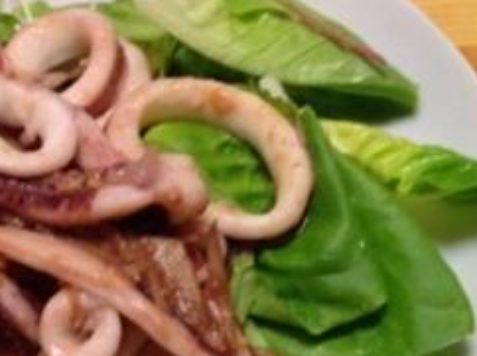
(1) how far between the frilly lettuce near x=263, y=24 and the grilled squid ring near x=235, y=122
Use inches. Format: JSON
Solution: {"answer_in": 1.1}
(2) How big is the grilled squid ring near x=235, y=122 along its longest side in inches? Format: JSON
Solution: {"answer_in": 1.8}
